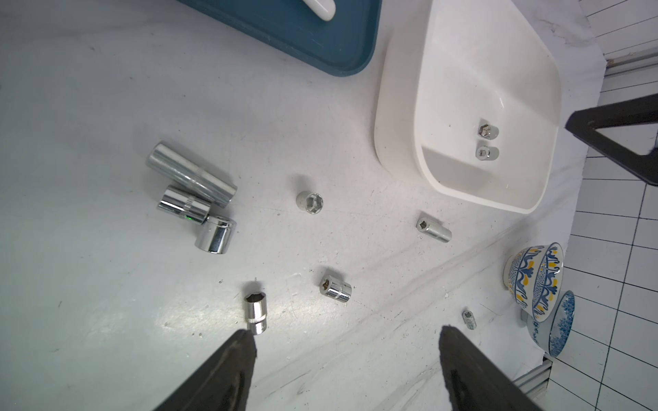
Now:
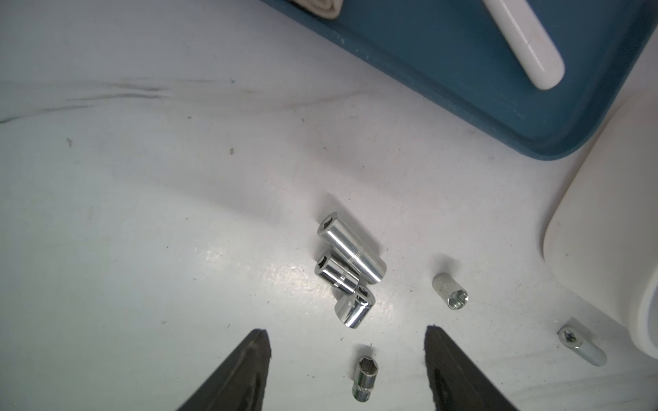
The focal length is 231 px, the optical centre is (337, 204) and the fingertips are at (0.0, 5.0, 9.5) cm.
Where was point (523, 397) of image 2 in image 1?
[411, 290]
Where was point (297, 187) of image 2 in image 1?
[107, 122]
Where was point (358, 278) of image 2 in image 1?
[209, 204]
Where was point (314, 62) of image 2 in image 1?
out of view
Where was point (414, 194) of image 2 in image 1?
[248, 119]
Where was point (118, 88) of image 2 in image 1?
out of view
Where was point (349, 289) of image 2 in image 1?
[200, 216]
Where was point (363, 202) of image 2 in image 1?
[196, 132]
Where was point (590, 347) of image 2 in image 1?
[438, 227]
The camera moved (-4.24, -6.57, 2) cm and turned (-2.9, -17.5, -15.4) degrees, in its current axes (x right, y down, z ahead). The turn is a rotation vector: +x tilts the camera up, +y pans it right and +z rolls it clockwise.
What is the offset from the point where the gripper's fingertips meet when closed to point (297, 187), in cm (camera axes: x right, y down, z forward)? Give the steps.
Match in image 1: (107, 122)
Lens distortion: small
Corrected for the turn = (107, 122) rotated by (2.9, 17.5, 15.4) degrees = (238, 86)
Parallax in y = 86 - 187 = -101 px
Pixels from centre = 86 - 204 = -118 px
Depth = (focal length * move down - pixels from centre * move ahead) / parallax = (231 * (-6.57) - (-118) * 2) / (-101) = (-1517.67 - (-236)) / (-101) = -1281.67 / (-101) = 12.7 cm
Right of the camera = (x - centre x) * depth / focal length = (297 - 337) * 12.7 / 231 = -2.2 cm
Down from the camera = (y - centre y) * depth / focal length = (187 - 204) * 12.7 / 231 = -0.9 cm
Offset = (right, down, depth) - fingertips = (-2.2, -0.9, 12.7) - (0.0, 5.0, 9.5) = (-2.2, -5.9, 3.2) cm
Would closing now pinch that exact spot? no
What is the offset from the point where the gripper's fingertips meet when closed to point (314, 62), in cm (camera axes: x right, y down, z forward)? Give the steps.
Match in image 1: out of view, so can't triangulate
Estimated depth ≈ 11.7 cm
Right of the camera ≈ -1.1 cm
Down from the camera ≈ -6.8 cm
Offset = (right, down, depth) - fingertips = (-1.1, -6.8, 11.7) - (0.0, 5.0, 9.5) = (-1.1, -11.8, 2.2) cm
Would closing now pinch that exact spot? no
